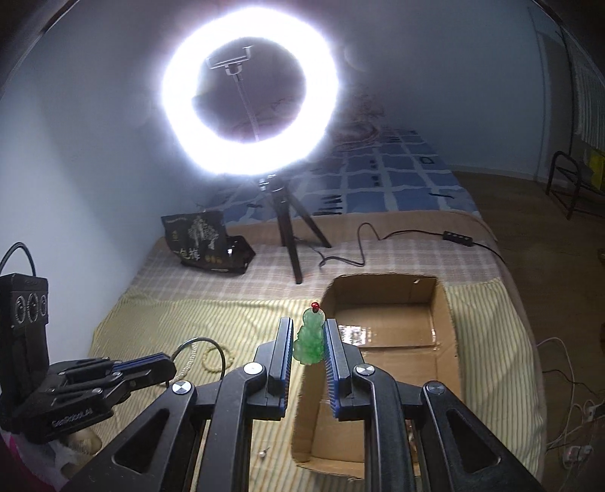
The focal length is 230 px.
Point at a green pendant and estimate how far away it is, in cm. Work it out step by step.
Pixel: (311, 339)
Edge pixels: (308, 365), (310, 307)
Size in the image = √((310 - 308)² + (365 - 307)²) = 58 px
Real size ≈ 3.2 cm
Depth = focal length · real size / size in the image = 230 · 3.2 / 58 = 12.7 cm
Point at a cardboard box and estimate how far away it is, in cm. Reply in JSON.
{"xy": [441, 303], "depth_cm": 28.4}
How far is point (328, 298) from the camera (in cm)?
33.7
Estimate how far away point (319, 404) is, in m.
0.27
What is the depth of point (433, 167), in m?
0.75
